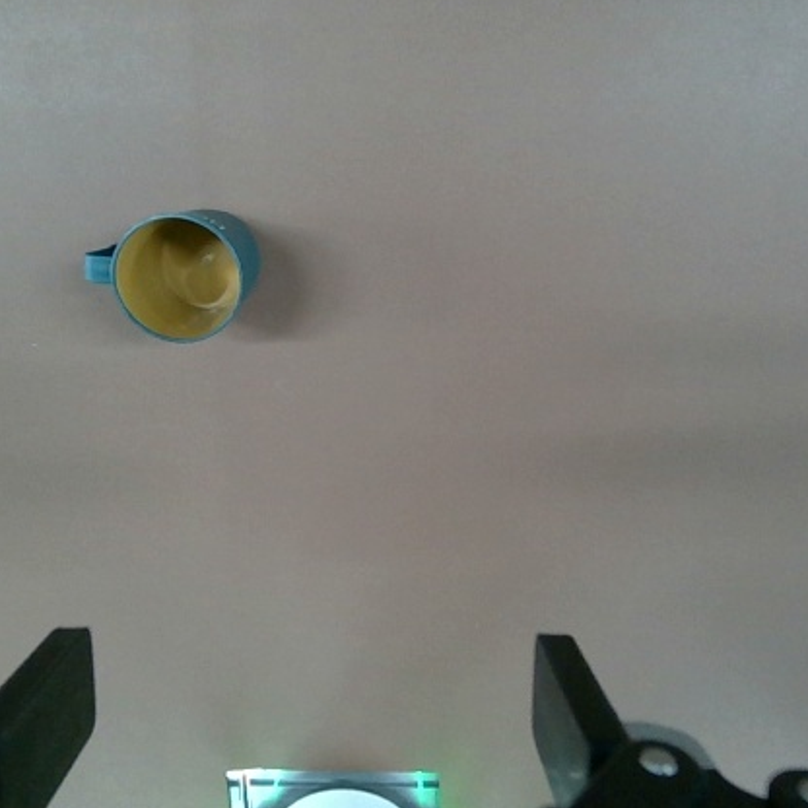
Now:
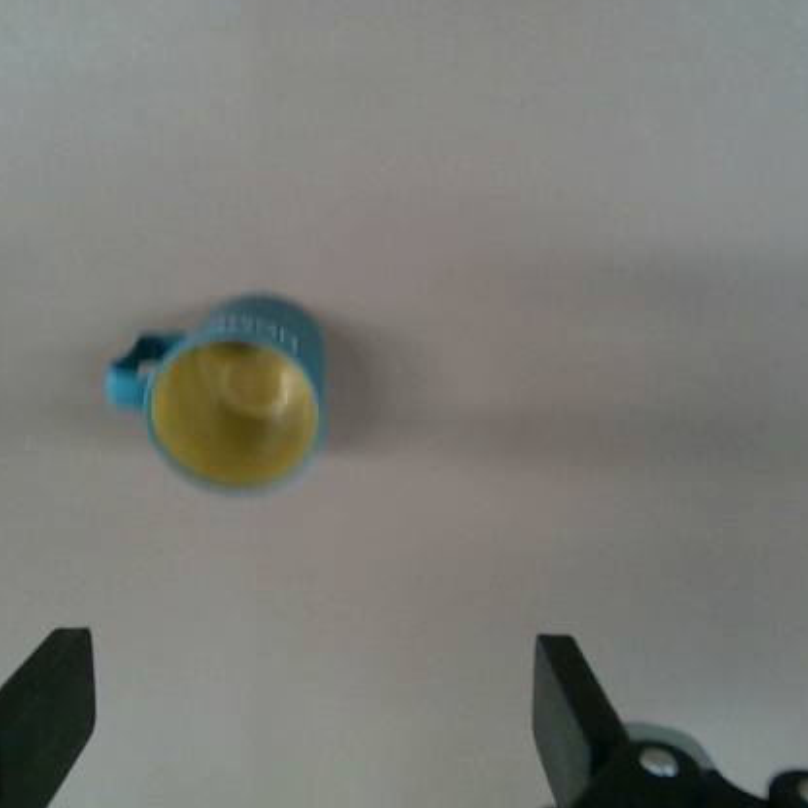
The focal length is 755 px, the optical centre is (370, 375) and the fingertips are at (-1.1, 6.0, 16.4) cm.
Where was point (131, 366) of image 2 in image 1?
[104, 254]
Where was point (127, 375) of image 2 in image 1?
[100, 260]
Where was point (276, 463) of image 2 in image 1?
[215, 323]
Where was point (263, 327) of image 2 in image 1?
[198, 215]
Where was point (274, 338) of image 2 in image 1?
[205, 221]
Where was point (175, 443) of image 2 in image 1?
[135, 303]
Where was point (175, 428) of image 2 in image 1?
[134, 291]
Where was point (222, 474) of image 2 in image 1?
[175, 333]
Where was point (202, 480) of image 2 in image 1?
[159, 336]
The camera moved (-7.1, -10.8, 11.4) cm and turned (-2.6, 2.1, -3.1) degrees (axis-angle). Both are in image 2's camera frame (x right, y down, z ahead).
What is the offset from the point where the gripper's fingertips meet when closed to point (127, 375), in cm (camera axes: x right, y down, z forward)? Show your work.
Same point in image 1: (100, 260)
Lens distortion: small
With the camera's turn undone = (100, 260) rotated by (2.6, -2.1, 3.1) degrees = (74, 207)
Parallax in y = 207 - 375 = -168 px
Pixels from centre = 207 - 375 = -168 px
Depth = (focal length × move down - pixels from centre × move ahead) / parallax = (755 × (-10.8) - (-168) × 11.4) / (-168) = (-8154 - (-1915.2)) / (-168) = -6238.8 / (-168) = 37.1 cm
Right of the camera = (x - centre x) × depth / focal length = (127 - 370) × 37.1 / 755 = -11.9 cm
Down from the camera = (y - centre y) × depth / focal length = (375 - 375) × 37.1 / 755 = 0.0 cm
Offset = (right, down, depth) - fingertips = (-11.9, 0.0, 37.1) - (-1.1, 6.0, 16.4) = (-10.8, -6.0, 20.7) cm
Would closing now pinch that exact spot? no
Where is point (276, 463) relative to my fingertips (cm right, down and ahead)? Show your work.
Same point in image 1: (215, 323)
Lens distortion: small
With the camera's turn undone = (215, 323) rotated by (2.6, -2.1, 3.1) degrees = (189, 279)
Parallax in y = 279 - 463 = -184 px
Pixels from centre = 279 - 375 = -96 px
Depth = (focal length × move down - pixels from centre × move ahead) / parallax = (755 × (-10.8) - (-96) × 11.4) / (-184) = (-8154 - (-1094.4)) / (-184) = -7059.6 / (-184) = 38.4 cm
Right of the camera = (x - centre x) × depth / focal length = (276 - 370) × 38.4 / 755 = -4.8 cm
Down from the camera = (y - centre y) × depth / focal length = (463 - 375) × 38.4 / 755 = 4.5 cm
Offset = (right, down, depth) - fingertips = (-4.8, 4.5, 38.4) - (-1.1, 6.0, 16.4) = (-3.7, -1.5, 22.0) cm
Would closing now pinch that exact spot? no
